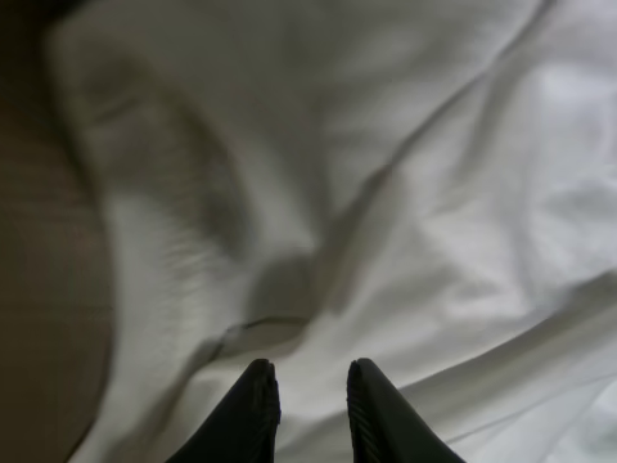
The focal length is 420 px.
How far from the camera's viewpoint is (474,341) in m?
0.15

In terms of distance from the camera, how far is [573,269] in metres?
0.15

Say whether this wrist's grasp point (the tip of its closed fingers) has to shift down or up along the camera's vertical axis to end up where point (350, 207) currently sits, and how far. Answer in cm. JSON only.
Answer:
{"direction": "up", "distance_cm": 4.1}

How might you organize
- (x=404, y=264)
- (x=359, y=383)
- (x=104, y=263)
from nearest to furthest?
1. (x=359, y=383)
2. (x=104, y=263)
3. (x=404, y=264)

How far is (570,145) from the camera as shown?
131mm

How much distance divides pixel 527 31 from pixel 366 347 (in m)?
0.10

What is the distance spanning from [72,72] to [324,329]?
3.78 inches

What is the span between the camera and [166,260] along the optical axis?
110 mm

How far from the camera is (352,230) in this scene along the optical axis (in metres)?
0.12

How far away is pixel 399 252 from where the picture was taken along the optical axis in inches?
5.08

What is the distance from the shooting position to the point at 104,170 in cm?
9.7

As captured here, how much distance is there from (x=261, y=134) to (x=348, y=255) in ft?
0.15

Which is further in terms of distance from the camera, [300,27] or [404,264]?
[404,264]

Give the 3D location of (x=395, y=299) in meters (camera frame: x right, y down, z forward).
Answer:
(0.028, 0.022, 0.136)

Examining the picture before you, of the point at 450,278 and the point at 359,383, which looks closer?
the point at 359,383

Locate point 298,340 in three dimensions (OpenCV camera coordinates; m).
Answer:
(-0.003, 0.034, 0.132)

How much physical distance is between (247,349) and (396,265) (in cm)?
5.3

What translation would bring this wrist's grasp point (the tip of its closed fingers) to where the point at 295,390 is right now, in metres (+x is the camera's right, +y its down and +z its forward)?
(-0.005, 0.019, 0.043)

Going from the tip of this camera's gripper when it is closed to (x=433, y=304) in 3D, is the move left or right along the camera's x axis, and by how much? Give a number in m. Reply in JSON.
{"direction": "right", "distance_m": 0.042}

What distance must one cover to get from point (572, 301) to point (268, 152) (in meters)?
0.13

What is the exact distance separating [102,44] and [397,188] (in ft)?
0.26

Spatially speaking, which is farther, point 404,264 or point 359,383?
point 404,264

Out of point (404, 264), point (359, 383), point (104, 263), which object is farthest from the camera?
point (404, 264)

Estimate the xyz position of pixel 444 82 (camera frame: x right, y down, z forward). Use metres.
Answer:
(0.036, -0.039, 0.109)

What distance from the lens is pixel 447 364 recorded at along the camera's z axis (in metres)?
0.15

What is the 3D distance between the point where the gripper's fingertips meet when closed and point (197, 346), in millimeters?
42

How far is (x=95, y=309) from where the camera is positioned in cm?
11.2
